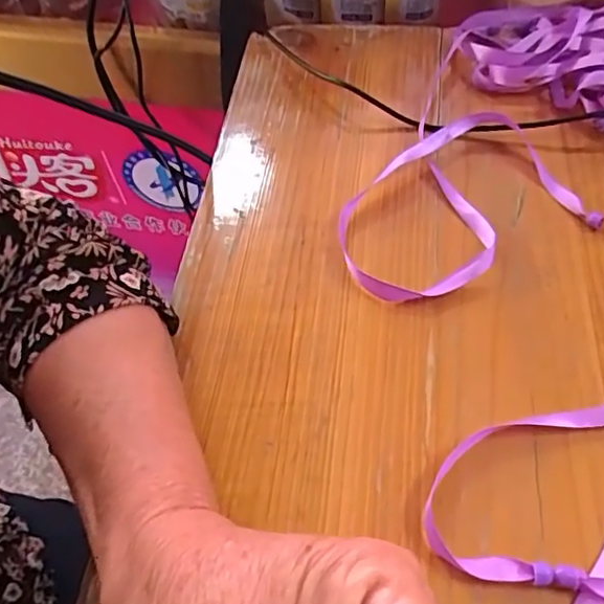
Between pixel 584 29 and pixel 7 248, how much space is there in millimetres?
383

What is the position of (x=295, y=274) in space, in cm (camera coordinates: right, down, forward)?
(-0.2, -1.5, 33.8)

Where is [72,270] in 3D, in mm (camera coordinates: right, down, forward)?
(-100, -14, 281)

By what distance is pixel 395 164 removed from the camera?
1.196 ft

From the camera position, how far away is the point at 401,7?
0.502m

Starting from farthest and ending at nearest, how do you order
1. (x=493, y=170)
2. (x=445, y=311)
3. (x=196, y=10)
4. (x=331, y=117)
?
(x=196, y=10)
(x=331, y=117)
(x=493, y=170)
(x=445, y=311)

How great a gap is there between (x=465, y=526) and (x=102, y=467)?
5.71 inches

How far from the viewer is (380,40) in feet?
1.495

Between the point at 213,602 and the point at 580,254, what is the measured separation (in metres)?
0.269

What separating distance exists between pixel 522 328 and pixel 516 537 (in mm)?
107

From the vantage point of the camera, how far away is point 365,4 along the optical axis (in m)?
0.506

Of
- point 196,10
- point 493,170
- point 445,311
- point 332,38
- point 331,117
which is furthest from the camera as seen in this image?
point 196,10

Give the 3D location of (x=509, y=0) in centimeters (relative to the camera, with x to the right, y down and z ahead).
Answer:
(16.5, -23.9, 46.4)

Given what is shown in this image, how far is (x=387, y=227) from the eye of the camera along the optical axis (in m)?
0.349

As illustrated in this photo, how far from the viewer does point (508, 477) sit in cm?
26.0

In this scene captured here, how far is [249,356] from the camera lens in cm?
31.1

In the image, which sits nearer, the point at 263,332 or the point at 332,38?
the point at 263,332

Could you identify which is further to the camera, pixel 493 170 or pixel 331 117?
pixel 331 117

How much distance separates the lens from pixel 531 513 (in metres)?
0.251

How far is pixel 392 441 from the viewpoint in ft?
0.911

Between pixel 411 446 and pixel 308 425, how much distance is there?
0.049 meters

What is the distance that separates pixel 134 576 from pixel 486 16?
1.435 ft
